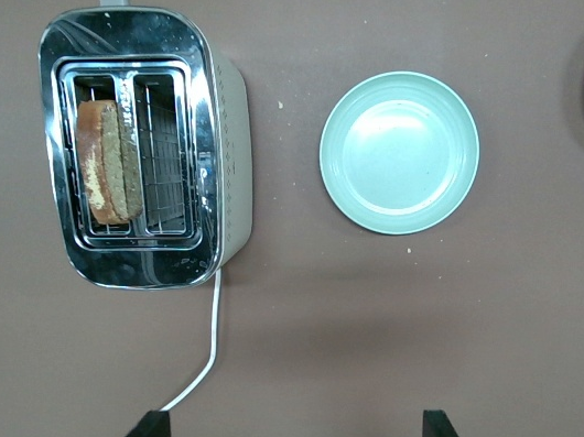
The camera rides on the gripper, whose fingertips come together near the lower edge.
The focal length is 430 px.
Prompt: how much do we translate the arm in the plane perpendicular to the gripper's axis to target the plate at column 399, row 149
A rough figure will do.
Response: I'd say 4 inches to the right and 7 inches up.

Prompt: Report the distance the plate at column 399, row 149 lies ahead of the fingertips along the gripper's heading. A rough figure will do.
Response: That'd be 16 inches.

